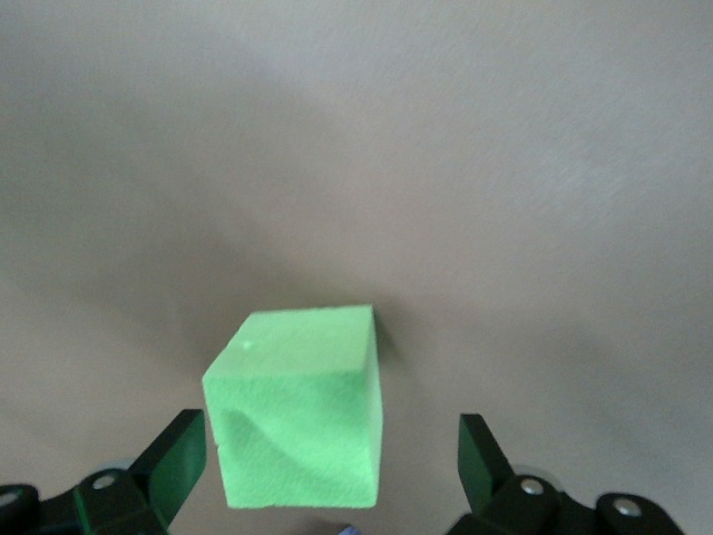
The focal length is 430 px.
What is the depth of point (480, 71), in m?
0.174
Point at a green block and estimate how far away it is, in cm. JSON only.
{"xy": [293, 392], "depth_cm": 14.8}
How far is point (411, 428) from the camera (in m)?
0.220
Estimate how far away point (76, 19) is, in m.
0.183
